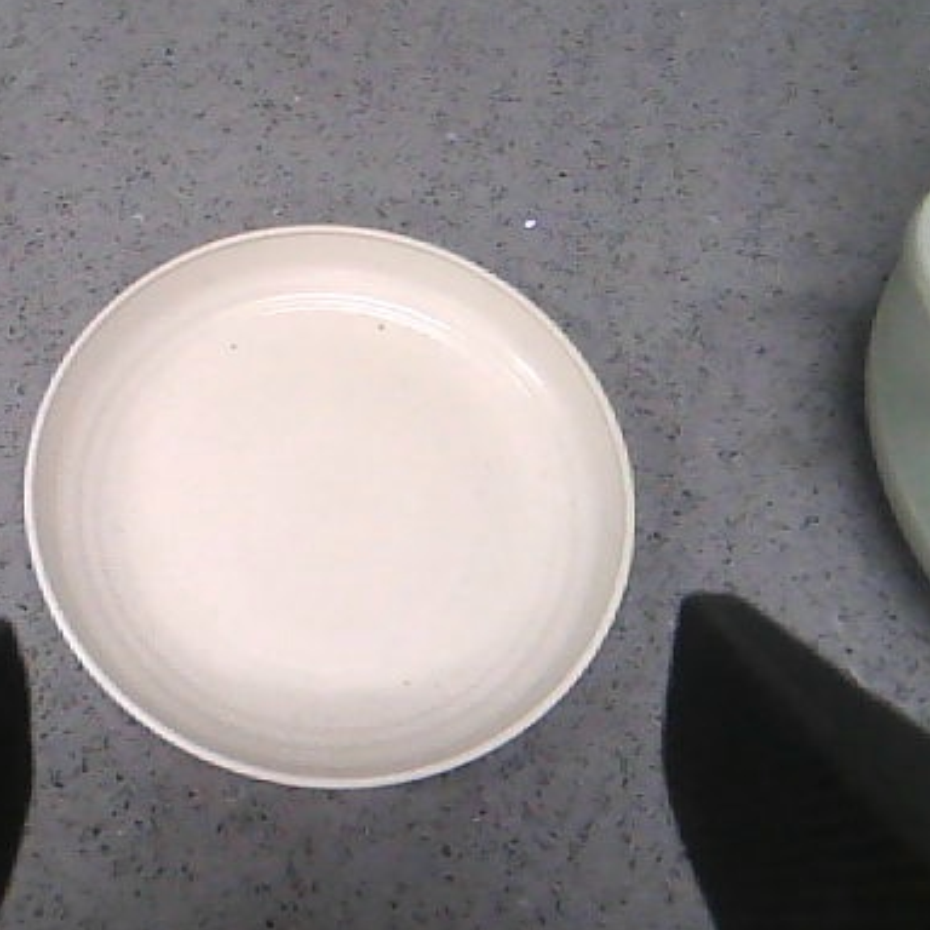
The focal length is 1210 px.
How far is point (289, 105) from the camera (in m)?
0.497
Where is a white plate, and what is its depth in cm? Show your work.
Pixel: (328, 485)
Opposite edges: (27, 506), (630, 506)
Span in the image = 630 − 27 = 603 px
True span ≈ 19.0 cm
Depth = focal length × true span ÷ span in the image = 1210 × 19.0 ÷ 603 = 38.1 cm
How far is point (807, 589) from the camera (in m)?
0.409
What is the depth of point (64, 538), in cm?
37.3
